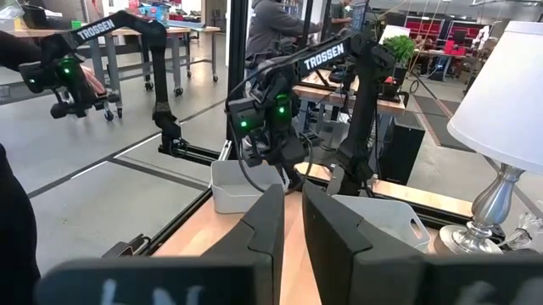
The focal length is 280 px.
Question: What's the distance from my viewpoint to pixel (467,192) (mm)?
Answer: 2490 mm

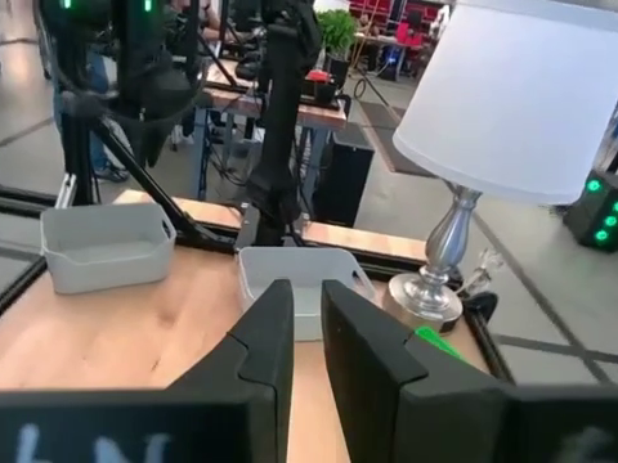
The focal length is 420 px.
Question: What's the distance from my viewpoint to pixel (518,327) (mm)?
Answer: 2258 mm

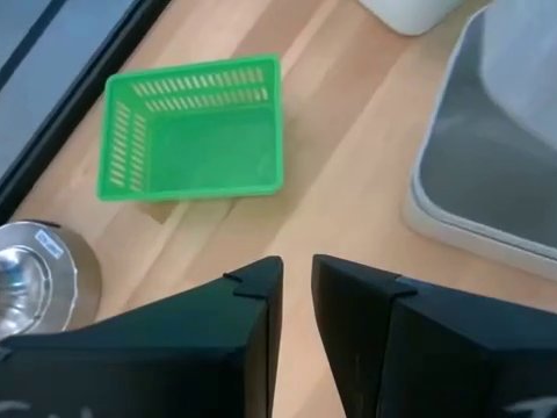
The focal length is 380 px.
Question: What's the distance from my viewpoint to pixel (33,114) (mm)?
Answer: 1337 mm

